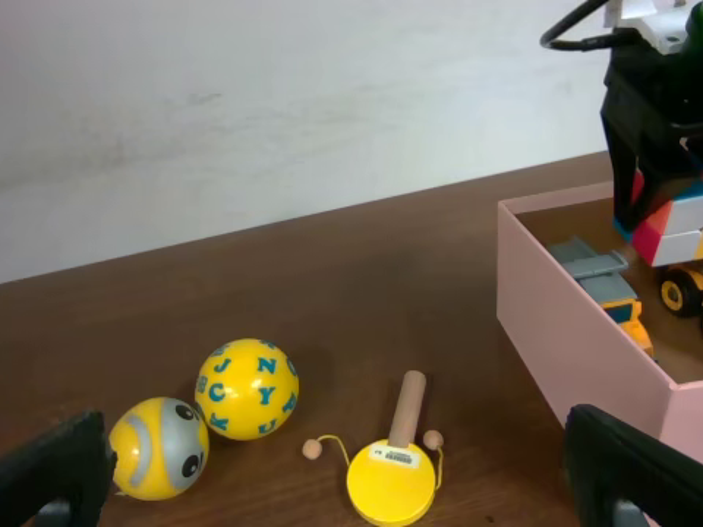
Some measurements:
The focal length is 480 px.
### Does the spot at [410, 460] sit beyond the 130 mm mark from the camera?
Yep.

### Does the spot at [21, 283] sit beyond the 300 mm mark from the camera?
Yep.

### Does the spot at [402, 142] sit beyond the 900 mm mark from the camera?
Nope.

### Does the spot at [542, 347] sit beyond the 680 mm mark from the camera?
Nope.

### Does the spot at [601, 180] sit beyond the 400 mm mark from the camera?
Yep.

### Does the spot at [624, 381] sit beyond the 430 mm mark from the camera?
Nope.

